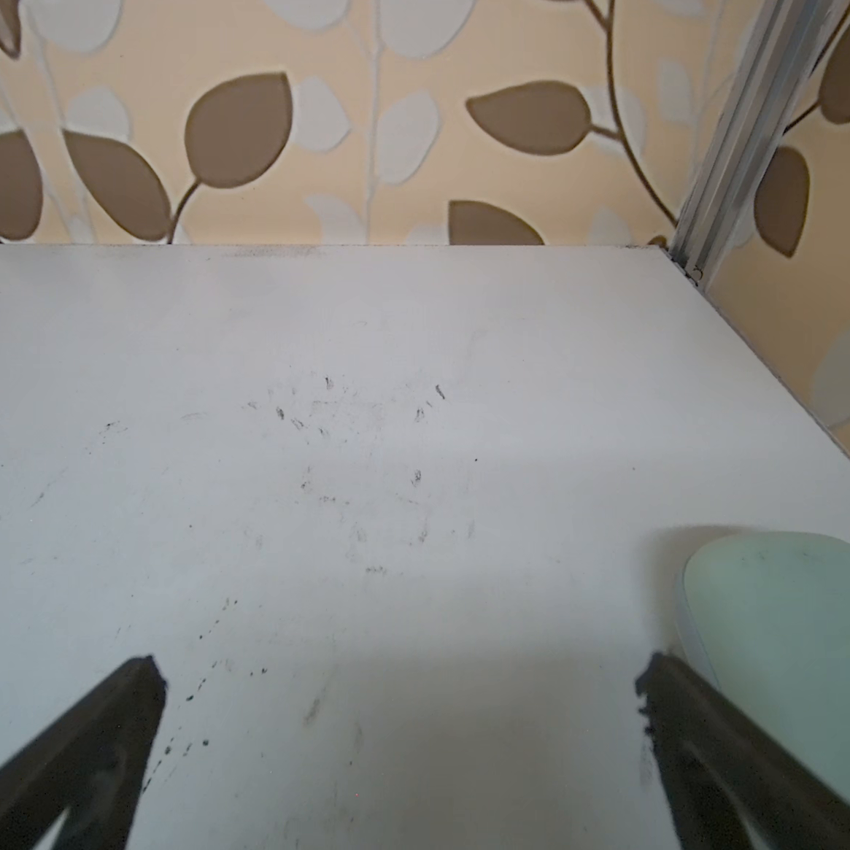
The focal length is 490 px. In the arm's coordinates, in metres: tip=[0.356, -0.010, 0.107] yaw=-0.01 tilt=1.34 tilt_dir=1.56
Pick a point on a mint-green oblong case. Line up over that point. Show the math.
Mint-green oblong case: at (821, 662)
Where the gripper would land: (384, 825)
Offset right in the picture: about 0.135 m
Offset up in the picture: about 0.028 m
Picture right, in the arm's axes = (cos(yaw), sin(yaw)) = (cos(-0.01), sin(-0.01)) = (1.000, -0.010)
Picture up, in the arm's axes = (-sin(yaw), cos(yaw)) = (0.010, 1.000)
Move = offset right * picture right + offset up * picture up = 0.135 * (1.000, -0.010) + 0.028 * (0.010, 1.000) = (0.135, 0.027) m
Target = tip + move = (0.356, -0.010) + (0.135, 0.027) = (0.491, 0.017) m
Length of the move = sqrt(0.135^2 + 0.027^2) = 0.138 m
Already lined up (within 0.02 m)? 0.138 >= 0.02, so no
